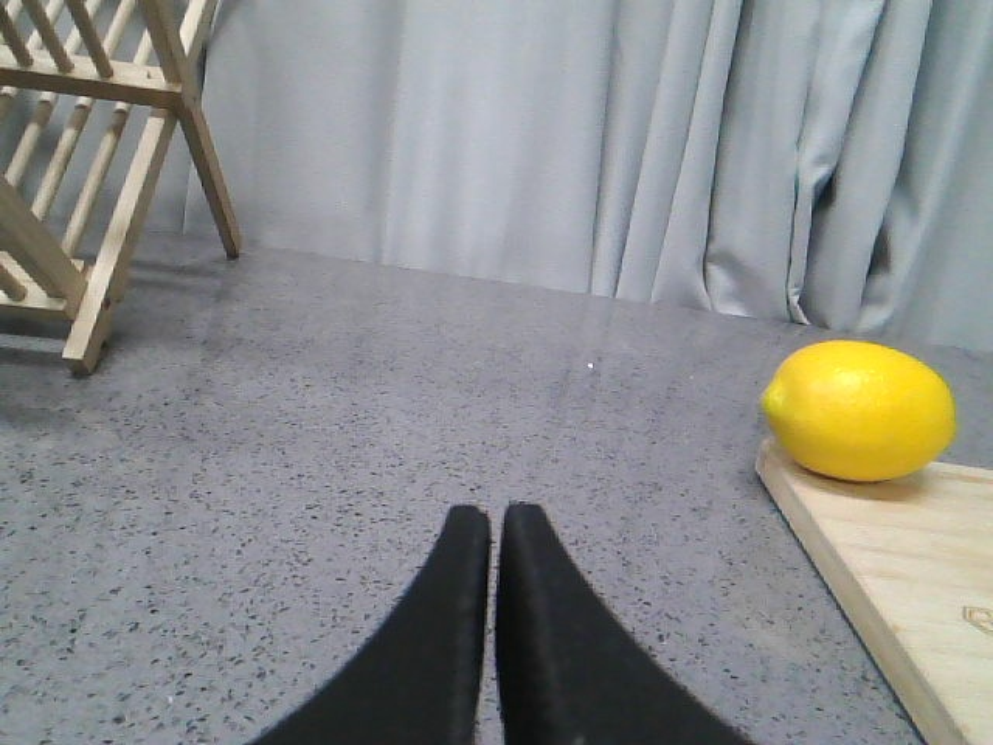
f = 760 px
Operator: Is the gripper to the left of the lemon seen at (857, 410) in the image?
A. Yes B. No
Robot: A
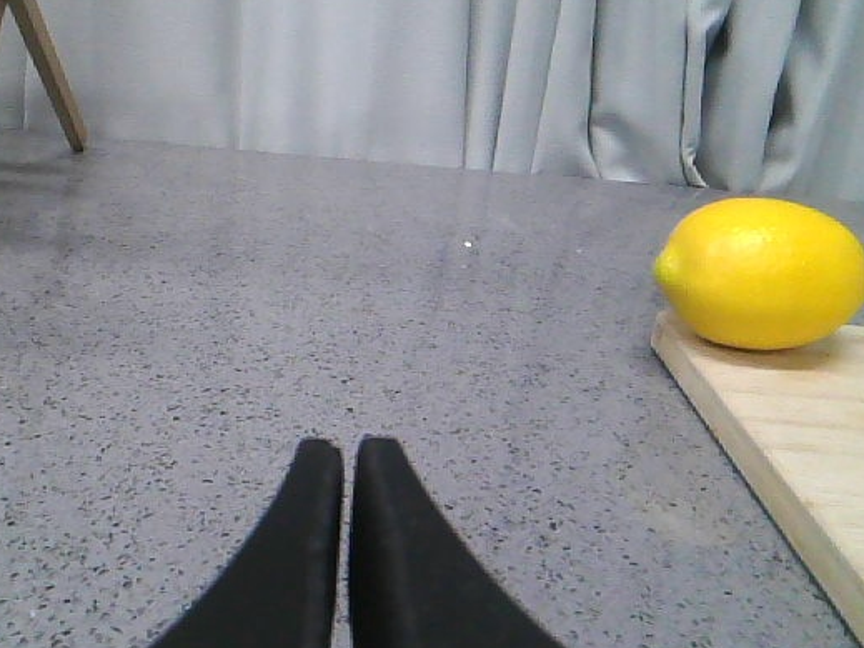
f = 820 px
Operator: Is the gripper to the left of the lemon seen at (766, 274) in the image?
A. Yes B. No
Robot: A
